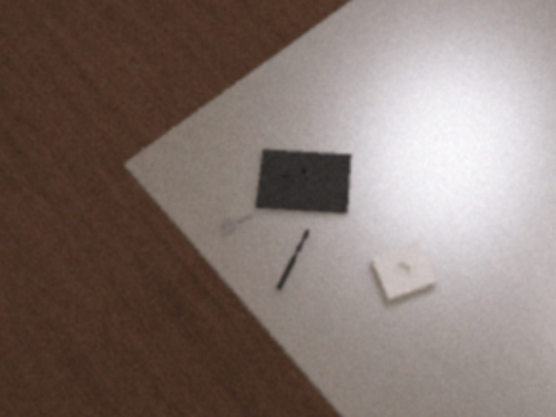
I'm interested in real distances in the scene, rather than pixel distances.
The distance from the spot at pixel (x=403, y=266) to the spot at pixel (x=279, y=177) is 22.2 centimetres.
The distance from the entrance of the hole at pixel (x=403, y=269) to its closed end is 0.6 centimetres.
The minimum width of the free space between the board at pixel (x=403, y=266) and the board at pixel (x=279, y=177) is 7.8 centimetres.
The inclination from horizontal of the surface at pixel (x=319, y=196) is 0°.
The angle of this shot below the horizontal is 66°.
